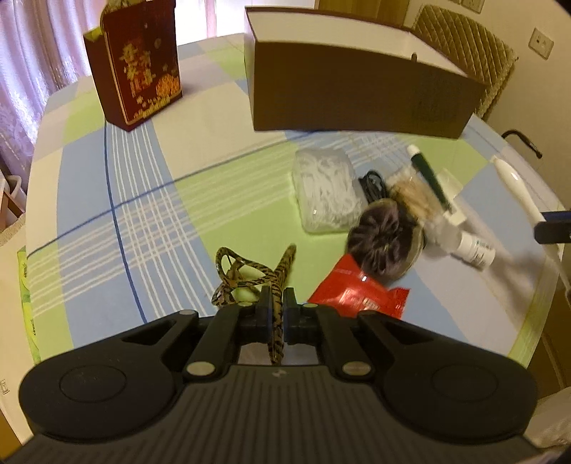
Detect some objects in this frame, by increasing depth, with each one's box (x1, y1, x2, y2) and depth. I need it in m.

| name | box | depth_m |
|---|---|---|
| red snack packet | [308, 254, 409, 319] | 0.182 |
| gray velvet scrunchie | [347, 199, 424, 282] | 0.195 |
| small white bottle | [425, 217, 496, 269] | 0.212 |
| brown cardboard box | [84, 0, 182, 131] | 0.232 |
| black cable | [358, 170, 389, 204] | 0.246 |
| brown cardboard box | [244, 7, 484, 138] | 0.246 |

